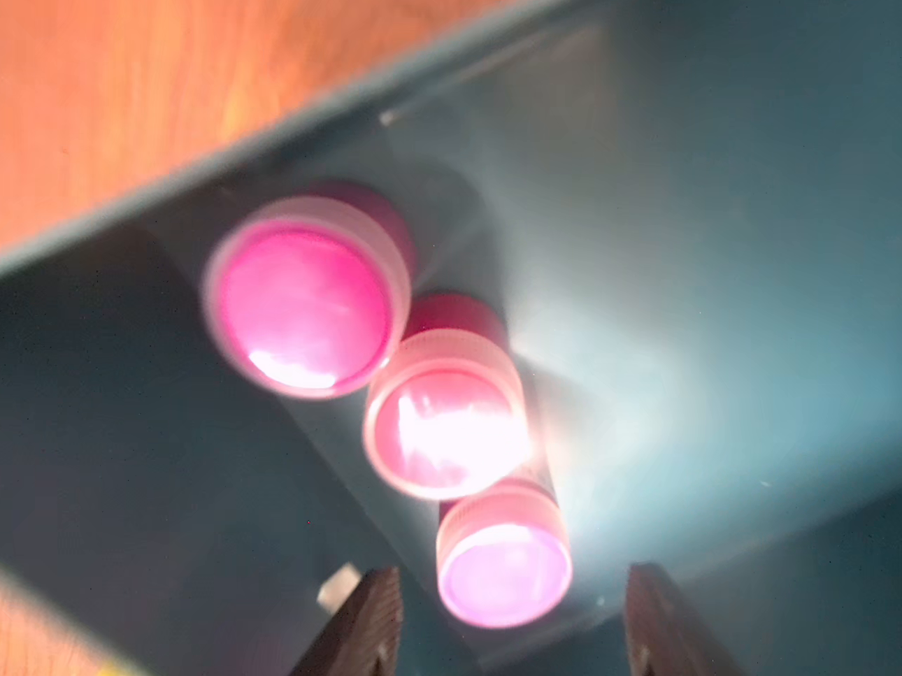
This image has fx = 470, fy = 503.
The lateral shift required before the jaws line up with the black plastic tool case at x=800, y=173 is 7.6cm right.
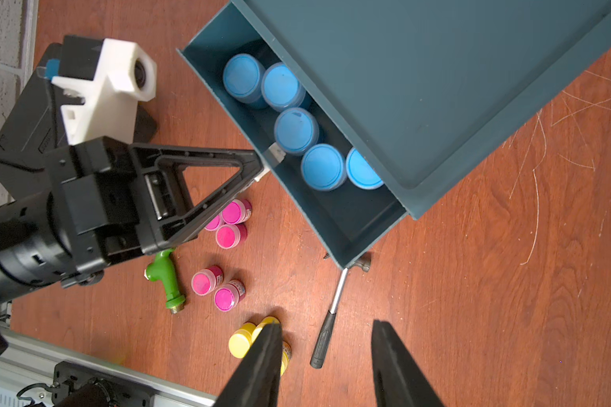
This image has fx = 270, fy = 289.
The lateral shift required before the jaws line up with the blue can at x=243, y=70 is 7.2cm left.
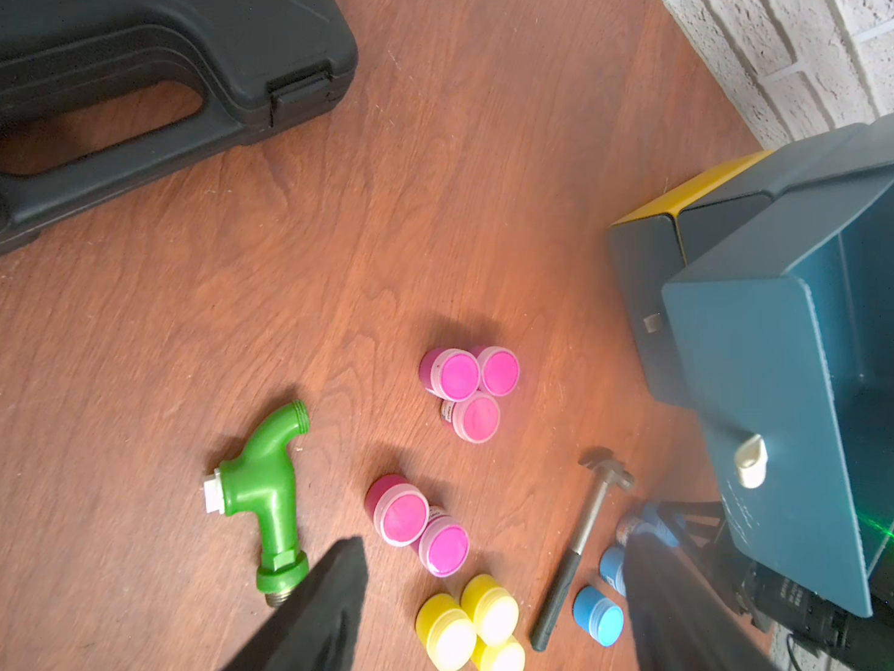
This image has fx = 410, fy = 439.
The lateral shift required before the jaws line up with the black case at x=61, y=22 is 16.4cm left.
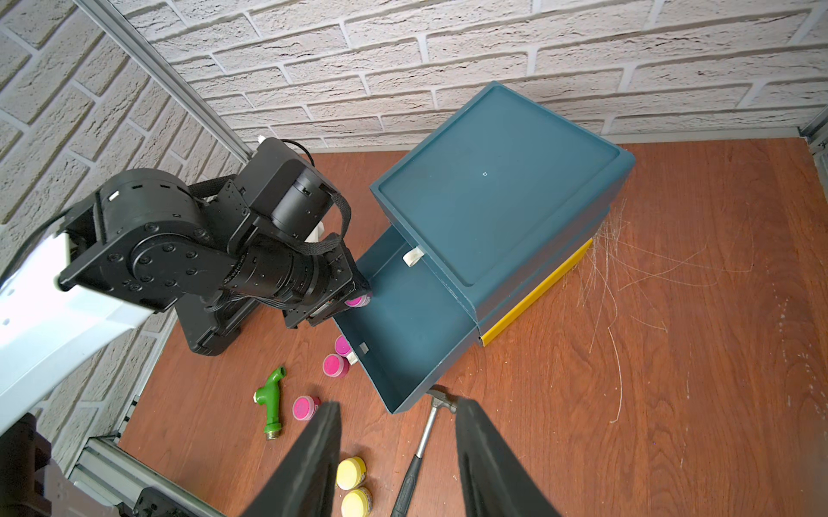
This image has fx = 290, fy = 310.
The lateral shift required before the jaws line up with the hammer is 5.8cm right.
